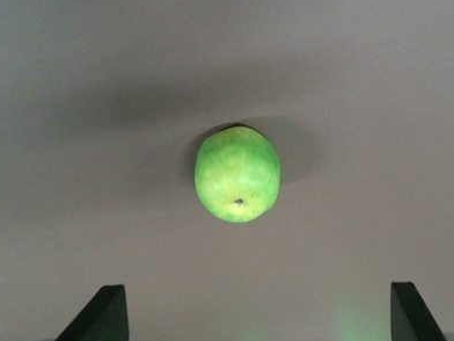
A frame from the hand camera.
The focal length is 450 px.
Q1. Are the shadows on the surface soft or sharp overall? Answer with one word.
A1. Soft

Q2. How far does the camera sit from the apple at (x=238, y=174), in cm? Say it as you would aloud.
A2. Thirty-eight centimetres.

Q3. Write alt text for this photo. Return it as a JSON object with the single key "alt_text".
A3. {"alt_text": "A green fruit, likely an apple, on a plain grey surface, with two black gripper fingers at the bottom edge."}

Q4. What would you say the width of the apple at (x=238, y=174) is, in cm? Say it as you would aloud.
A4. Eight centimetres.

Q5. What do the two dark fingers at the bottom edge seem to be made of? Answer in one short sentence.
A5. They seem to be made of black plastic or a similar hard, matte material.

